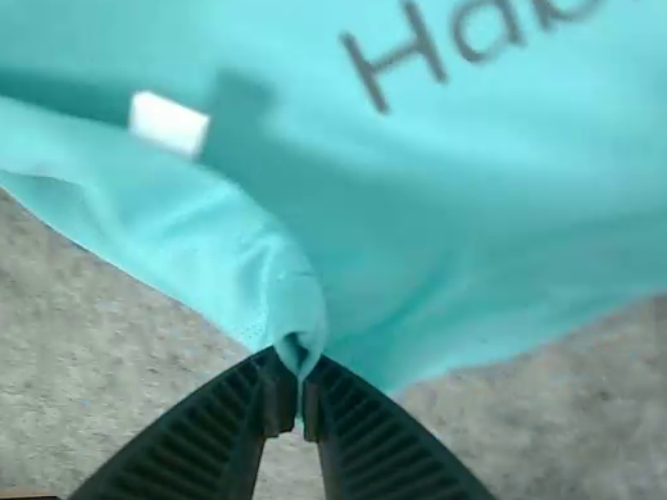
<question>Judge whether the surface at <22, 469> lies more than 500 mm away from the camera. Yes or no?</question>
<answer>no</answer>
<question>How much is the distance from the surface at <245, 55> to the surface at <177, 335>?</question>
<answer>~10.1 cm</answer>
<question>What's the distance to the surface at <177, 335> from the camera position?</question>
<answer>I'd estimate 19.5 cm.</answer>
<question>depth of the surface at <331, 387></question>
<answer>Close to 11.7 cm.</answer>
